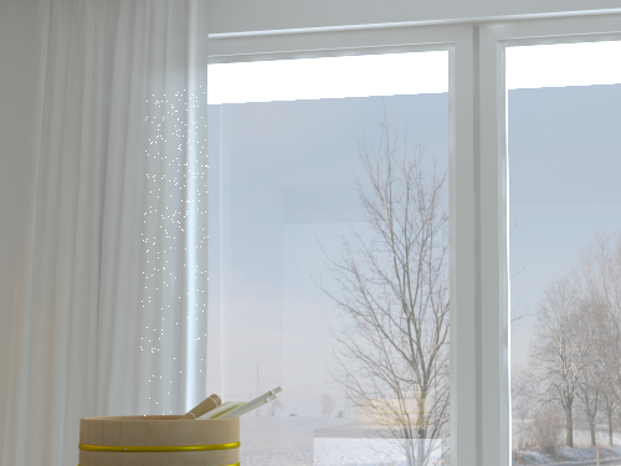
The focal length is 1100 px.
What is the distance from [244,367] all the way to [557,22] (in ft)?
5.53

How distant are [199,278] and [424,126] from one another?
988 mm

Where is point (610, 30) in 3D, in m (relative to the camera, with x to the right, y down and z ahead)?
(1.06, -0.72, 3.82)

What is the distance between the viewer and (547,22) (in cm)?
389

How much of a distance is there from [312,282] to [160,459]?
163 centimetres

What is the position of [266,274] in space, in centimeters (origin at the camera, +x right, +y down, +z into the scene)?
(-16, 15, 410)

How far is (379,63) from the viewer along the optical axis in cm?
408

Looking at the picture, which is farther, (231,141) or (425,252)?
(231,141)

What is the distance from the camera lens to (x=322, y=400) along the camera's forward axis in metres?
3.97

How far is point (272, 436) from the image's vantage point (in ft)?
13.1

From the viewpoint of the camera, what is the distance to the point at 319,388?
3983mm

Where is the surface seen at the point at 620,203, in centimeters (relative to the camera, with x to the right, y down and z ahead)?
(108, -11, 377)

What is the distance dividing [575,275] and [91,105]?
74.8 inches

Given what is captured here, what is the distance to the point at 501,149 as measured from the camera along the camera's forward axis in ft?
12.8

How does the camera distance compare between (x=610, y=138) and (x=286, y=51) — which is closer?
(x=610, y=138)

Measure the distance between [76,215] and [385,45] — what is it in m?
1.30

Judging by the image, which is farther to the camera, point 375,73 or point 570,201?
point 375,73

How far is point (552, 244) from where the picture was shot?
12.5 ft

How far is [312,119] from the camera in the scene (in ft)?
13.5

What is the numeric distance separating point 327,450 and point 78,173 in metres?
1.38

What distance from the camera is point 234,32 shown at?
4159 mm
